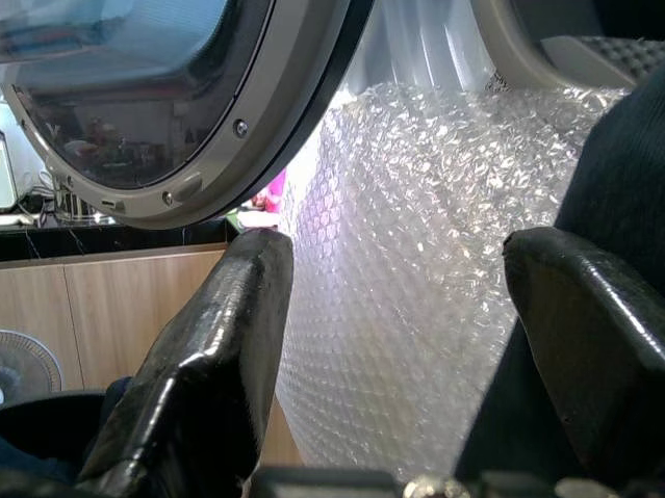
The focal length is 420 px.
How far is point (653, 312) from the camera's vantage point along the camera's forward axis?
6.2 cm

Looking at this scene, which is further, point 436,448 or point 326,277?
point 326,277

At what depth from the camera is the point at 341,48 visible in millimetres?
209

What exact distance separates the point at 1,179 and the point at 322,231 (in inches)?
36.85

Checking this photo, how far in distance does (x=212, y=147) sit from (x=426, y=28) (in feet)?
0.41

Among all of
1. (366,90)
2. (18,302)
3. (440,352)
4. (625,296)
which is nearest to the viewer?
(625,296)

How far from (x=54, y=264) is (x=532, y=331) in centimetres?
95.0

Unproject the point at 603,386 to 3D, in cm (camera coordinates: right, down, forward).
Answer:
(4.2, 2.1, 6.5)

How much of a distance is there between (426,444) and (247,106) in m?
0.17

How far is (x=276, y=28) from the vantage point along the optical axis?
19.3 cm

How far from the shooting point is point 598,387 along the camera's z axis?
6.6 cm

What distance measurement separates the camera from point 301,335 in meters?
0.24

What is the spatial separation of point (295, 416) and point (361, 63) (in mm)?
204

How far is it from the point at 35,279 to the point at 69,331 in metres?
0.12

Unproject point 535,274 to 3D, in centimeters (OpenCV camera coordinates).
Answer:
(4.1, 0.5, 8.5)

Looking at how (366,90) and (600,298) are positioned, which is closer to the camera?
(600,298)

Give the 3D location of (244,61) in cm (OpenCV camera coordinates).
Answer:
(-4.7, -9.9, 21.8)

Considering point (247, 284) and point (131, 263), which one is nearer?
point (247, 284)

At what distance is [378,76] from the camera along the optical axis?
0.20 meters

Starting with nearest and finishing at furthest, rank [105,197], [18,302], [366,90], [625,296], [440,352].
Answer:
[625,296] < [440,352] < [366,90] < [105,197] < [18,302]

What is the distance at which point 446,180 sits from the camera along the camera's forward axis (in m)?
0.16

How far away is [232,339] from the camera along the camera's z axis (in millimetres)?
60

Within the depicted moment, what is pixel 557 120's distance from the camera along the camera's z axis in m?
0.14
